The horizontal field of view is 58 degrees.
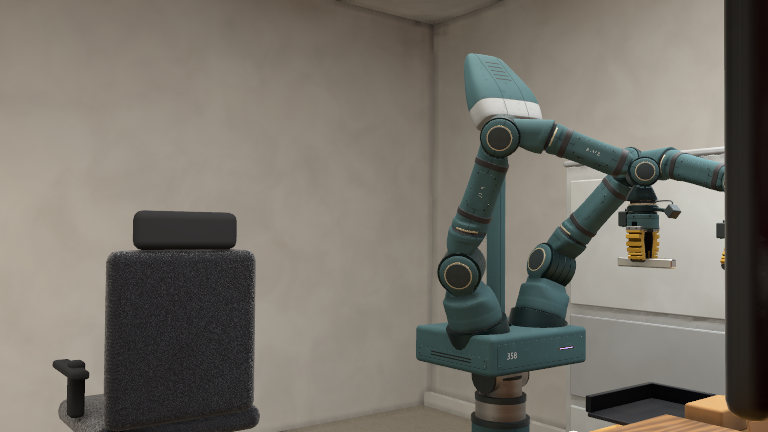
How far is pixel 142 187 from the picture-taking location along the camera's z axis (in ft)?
12.091

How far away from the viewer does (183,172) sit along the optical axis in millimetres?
3822

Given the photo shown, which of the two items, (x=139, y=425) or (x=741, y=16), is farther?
(x=139, y=425)

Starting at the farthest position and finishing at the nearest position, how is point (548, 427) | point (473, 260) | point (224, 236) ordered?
point (548, 427) > point (224, 236) > point (473, 260)

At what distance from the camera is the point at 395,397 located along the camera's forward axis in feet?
15.398

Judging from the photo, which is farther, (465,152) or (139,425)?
(465,152)

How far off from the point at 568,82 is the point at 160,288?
268.3 cm

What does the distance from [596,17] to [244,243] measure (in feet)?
7.755

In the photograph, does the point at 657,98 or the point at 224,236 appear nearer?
the point at 224,236

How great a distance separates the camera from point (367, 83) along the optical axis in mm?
4589

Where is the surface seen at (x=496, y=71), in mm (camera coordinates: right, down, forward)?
(320, -411, 1974)

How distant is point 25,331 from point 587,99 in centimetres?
315.6

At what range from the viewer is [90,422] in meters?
2.274

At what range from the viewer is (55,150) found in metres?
3.429

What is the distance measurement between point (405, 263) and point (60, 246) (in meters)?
2.201

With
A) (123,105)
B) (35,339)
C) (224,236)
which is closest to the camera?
(224,236)

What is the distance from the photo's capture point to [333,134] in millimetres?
4422

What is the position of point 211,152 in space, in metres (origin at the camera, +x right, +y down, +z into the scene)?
(-0.974, -0.359, 3.922)

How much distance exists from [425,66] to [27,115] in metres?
2.601

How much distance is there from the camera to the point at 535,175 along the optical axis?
164.43 inches

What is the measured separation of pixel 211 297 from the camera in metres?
2.381

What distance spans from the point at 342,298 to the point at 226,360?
2054 mm

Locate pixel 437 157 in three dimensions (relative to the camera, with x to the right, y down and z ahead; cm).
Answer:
(37.7, -41.2, 488.7)
